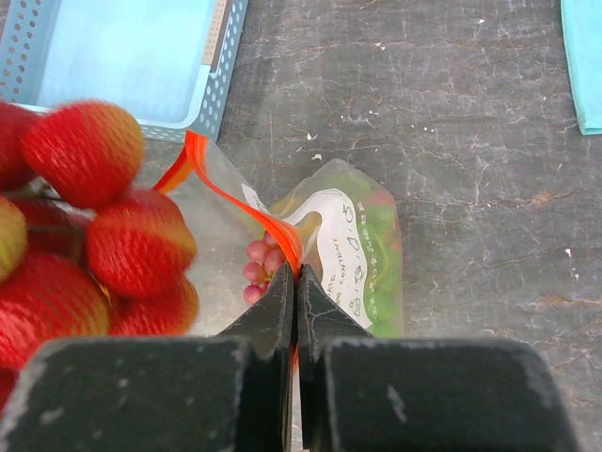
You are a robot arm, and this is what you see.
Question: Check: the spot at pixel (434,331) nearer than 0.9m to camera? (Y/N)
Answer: Y

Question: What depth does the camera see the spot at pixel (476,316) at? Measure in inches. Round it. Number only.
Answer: 14

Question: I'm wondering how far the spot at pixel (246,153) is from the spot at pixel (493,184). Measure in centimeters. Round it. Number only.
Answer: 26

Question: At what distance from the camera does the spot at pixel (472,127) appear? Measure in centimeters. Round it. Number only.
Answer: 38

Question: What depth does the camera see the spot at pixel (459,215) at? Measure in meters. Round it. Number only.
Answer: 0.37

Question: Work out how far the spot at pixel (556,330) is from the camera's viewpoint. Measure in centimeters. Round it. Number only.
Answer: 35

